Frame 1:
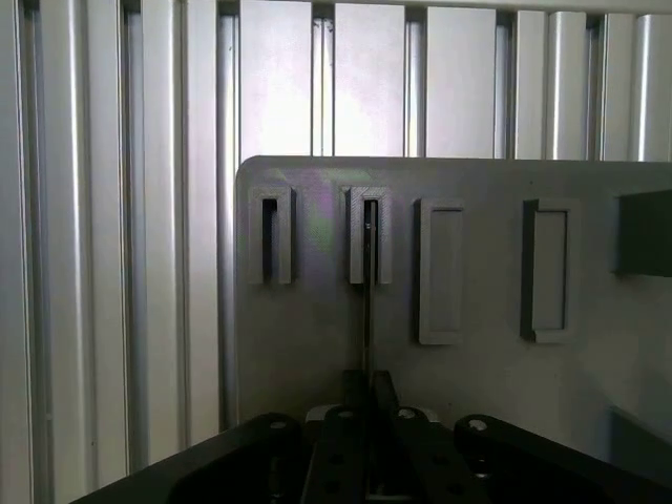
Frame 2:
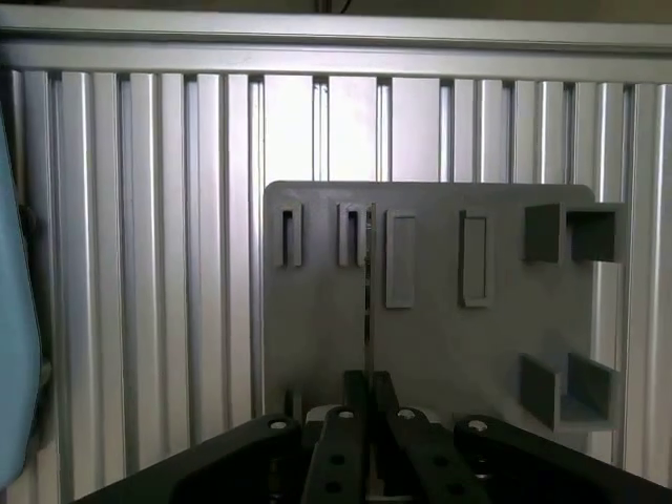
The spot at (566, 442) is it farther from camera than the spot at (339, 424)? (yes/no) Yes
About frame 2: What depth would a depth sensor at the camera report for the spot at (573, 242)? 10.2 in
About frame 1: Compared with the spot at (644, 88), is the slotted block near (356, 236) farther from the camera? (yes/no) No
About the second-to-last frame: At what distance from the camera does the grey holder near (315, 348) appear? 6.7 in
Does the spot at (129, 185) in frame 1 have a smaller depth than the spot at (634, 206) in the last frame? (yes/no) Yes
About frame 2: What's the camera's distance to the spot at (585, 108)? 10.4 in
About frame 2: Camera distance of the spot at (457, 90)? 10.2 in
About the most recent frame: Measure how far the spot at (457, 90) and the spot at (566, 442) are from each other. 9.3 in
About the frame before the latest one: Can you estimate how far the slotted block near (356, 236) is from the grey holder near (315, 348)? 2.0 in
